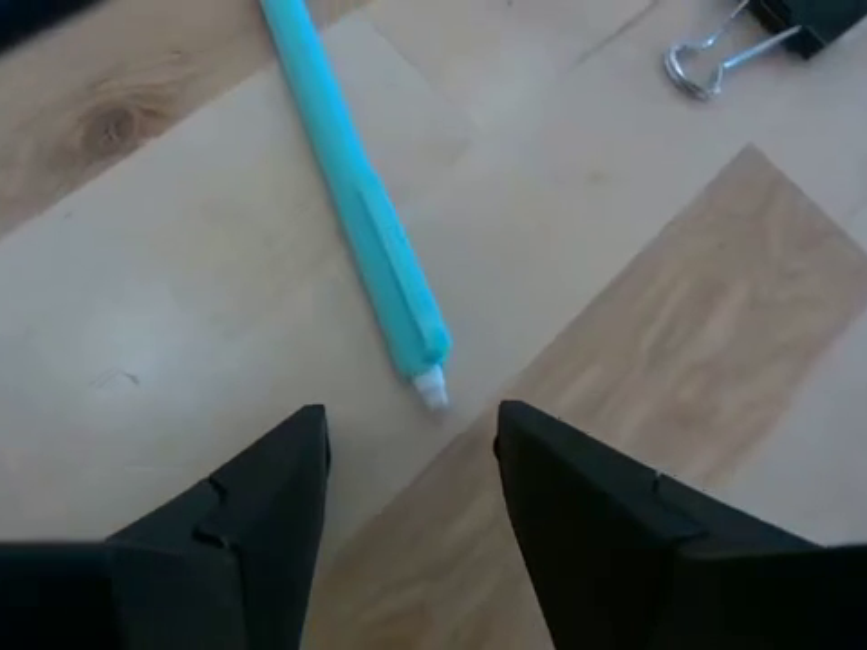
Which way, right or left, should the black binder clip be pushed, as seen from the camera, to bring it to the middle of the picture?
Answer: left
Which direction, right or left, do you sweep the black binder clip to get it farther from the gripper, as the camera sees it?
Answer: right
